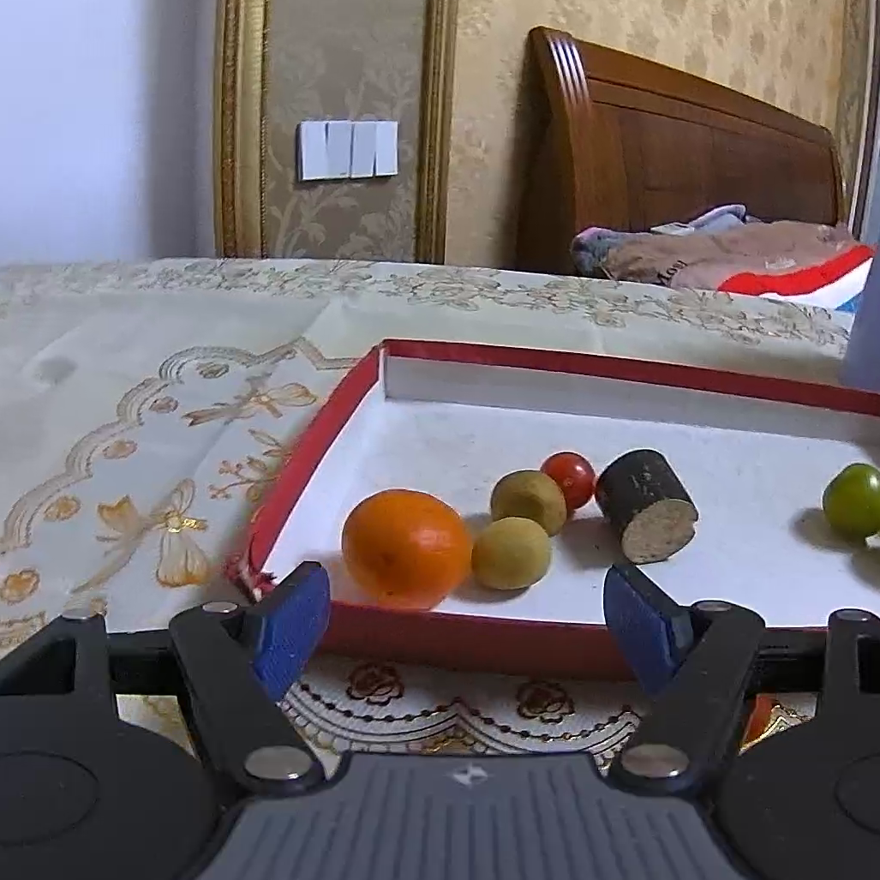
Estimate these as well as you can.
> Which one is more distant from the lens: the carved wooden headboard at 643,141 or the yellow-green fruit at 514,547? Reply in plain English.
Comparing the yellow-green fruit at 514,547 and the carved wooden headboard at 643,141, the more distant object is the carved wooden headboard.
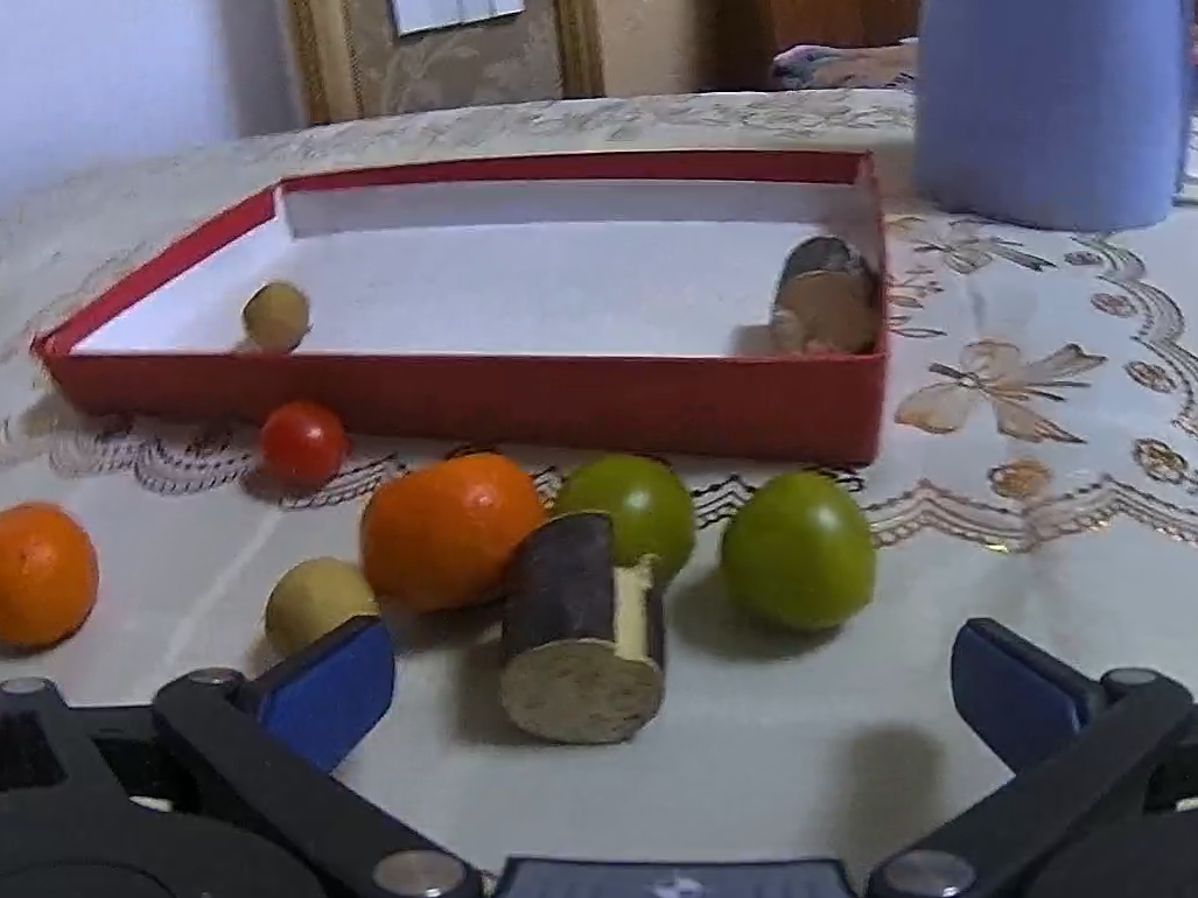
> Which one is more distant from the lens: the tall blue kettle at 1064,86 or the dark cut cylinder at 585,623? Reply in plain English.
Comparing the dark cut cylinder at 585,623 and the tall blue kettle at 1064,86, the more distant object is the tall blue kettle.
